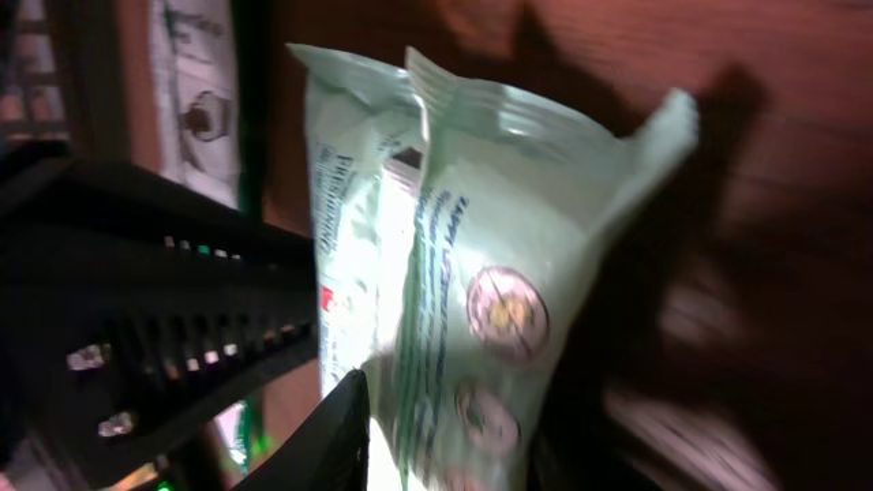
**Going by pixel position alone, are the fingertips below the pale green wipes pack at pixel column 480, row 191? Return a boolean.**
true

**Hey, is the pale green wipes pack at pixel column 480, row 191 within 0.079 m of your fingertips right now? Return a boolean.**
true

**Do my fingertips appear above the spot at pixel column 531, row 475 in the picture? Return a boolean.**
true

